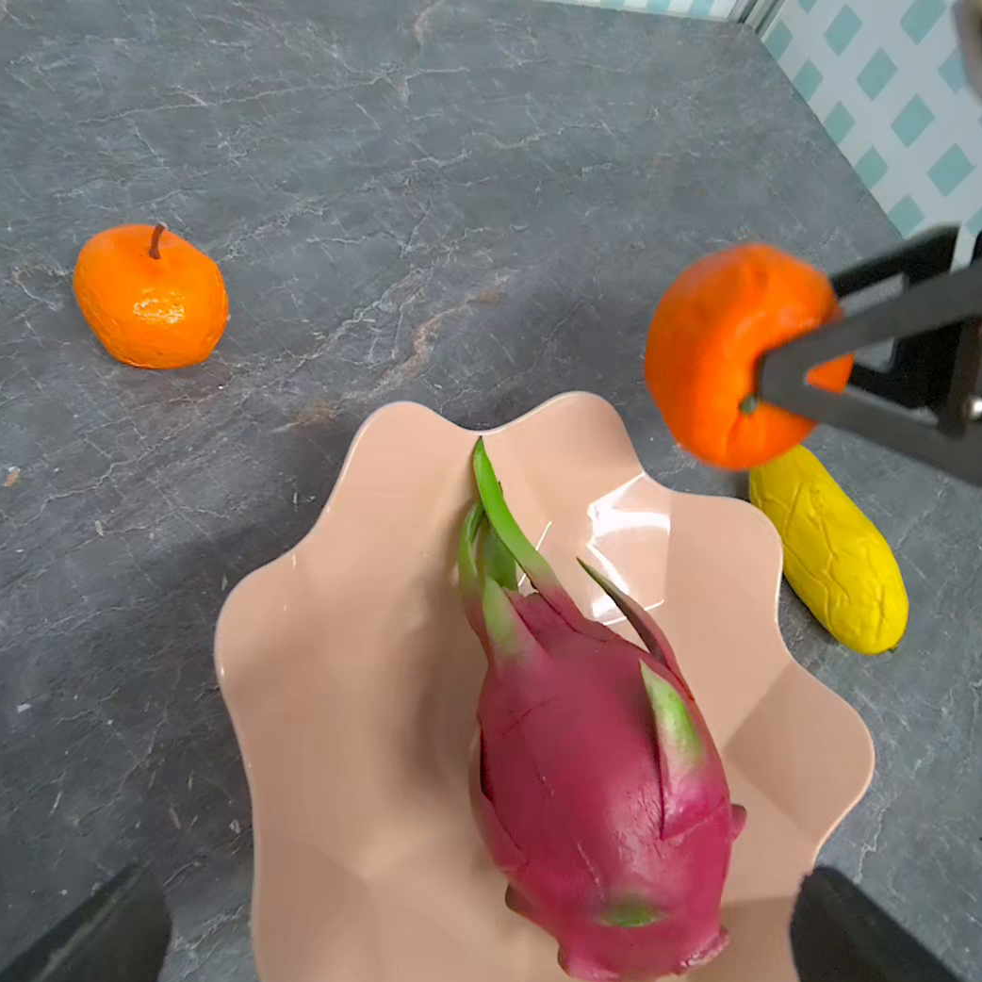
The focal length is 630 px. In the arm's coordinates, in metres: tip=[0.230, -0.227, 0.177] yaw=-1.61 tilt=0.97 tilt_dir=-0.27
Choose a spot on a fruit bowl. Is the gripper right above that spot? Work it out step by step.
Fruit bowl: at (399, 959)
Spot straight below the gripper: (343, 902)
Error right in the picture ≈ 0.020 m
Error up in the picture ≈ -0.015 m
Picture right, in the arm's axes = (cos(yaw), sin(yaw)) = (cos(-1.61), sin(-1.61)) = (-0.039, -0.999)
Picture up, in the arm's axes = (-sin(yaw), cos(yaw)) = (0.999, -0.039)
Move = error right · picture right + error up · picture up = 0.020 · (-0.039, -0.999) + (-0.015) · (0.999, -0.039) = (-0.016, -0.019) m
Target = tip + move = (0.230, -0.227) + (-0.016, -0.019) = (0.214, -0.246) m
Distance to move = √((-0.016)² + (-0.019)²) = 0.025 m
Lined up (within 0.02 m)? 0.025 ≥ 0.02, so no
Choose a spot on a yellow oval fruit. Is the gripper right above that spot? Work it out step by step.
Yellow oval fruit: at (844, 575)
Spot straight below the gripper: (343, 902)
Error right in the picture ≈ 0.256 m
Error up in the picture ≈ 0.141 m
Picture right, in the arm's axes = (cos(yaw), sin(yaw)) = (cos(-1.61), sin(-1.61)) = (-0.039, -0.999)
Picture up, in the arm's axes = (-sin(yaw), cos(yaw)) = (0.999, -0.039)
Move = error right · picture right + error up · picture up = 0.256 · (-0.039, -0.999) + 0.141 · (0.999, -0.039) = (0.131, -0.261) m
Target = tip + move = (0.230, -0.227) + (0.131, -0.261) = (0.361, -0.488) m
Distance to move = √(0.131² + (-0.261)²) = 0.292 m
Lined up (within 0.02 m)? 0.292 ≥ 0.02, so no
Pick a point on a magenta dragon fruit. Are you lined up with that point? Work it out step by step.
Magenta dragon fruit: at (599, 791)
Spot straight below the gripper: (343, 902)
Error right in the picture ≈ 0.066 m
Error up in the picture ≈ 0.028 m
Picture right, in the arm's axes = (cos(yaw), sin(yaw)) = (cos(-1.61), sin(-1.61)) = (-0.039, -0.999)
Picture up, in the arm's axes = (-sin(yaw), cos(yaw)) = (0.999, -0.039)
Move = error right · picture right + error up · picture up = 0.066 · (-0.039, -0.999) + 0.028 · (0.999, -0.039) = (0.025, -0.067) m
Target = tip + move = (0.230, -0.227) + (0.025, -0.067) = (0.255, -0.294) m
Distance to move = √(0.025² + (-0.067)²) = 0.072 m
Lined up (within 0.02 m)? 0.072 ≥ 0.02, so no
